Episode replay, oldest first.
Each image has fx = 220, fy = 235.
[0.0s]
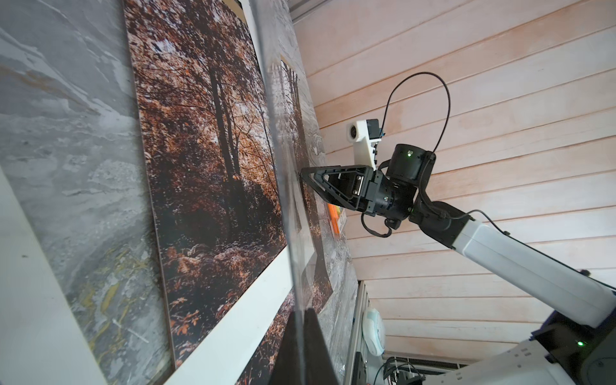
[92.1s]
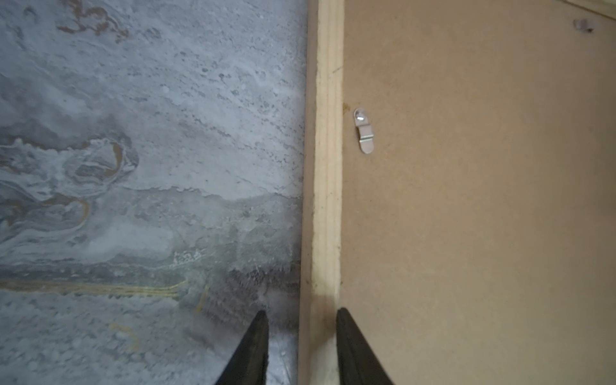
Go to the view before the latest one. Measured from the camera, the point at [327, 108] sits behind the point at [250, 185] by 33.6 cm.
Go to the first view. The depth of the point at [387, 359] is 67.9 cm.
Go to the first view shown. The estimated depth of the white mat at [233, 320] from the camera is 19.0 cm.
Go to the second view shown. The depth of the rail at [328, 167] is 10.2 cm.
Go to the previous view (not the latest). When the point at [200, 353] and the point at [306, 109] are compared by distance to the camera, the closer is the point at [200, 353].
